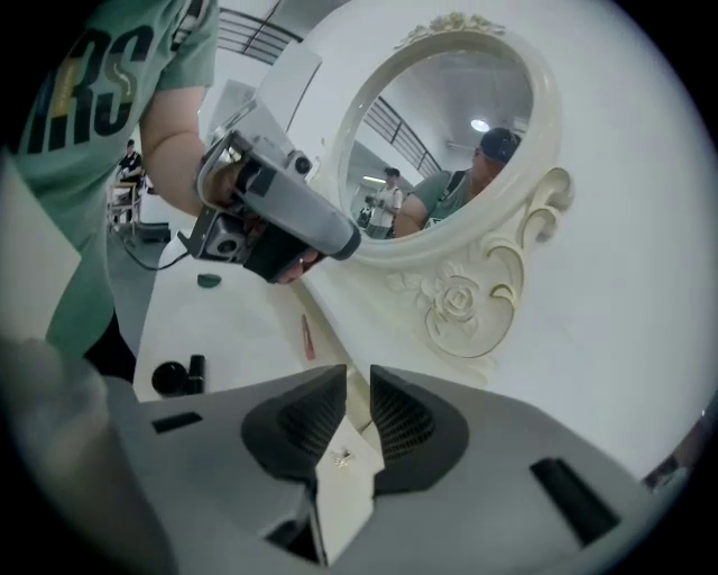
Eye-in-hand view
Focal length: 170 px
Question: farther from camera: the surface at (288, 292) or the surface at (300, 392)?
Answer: The surface at (288, 292).

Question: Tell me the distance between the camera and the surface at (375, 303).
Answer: 32.9 cm.

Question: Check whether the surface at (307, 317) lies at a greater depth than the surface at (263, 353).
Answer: Yep.

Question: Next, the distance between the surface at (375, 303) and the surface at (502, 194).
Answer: 27.5 cm.

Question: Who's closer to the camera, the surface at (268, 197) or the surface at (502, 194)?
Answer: The surface at (268, 197).

